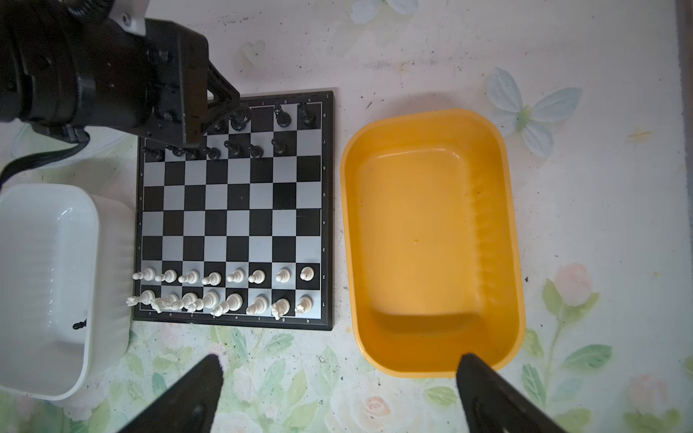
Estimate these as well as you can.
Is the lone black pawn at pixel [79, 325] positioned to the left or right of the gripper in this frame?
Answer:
I'd say left.
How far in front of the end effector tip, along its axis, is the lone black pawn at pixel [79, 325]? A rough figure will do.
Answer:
19cm forward.
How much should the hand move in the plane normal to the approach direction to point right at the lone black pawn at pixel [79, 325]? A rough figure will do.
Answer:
Shift 36cm left and 18cm down.
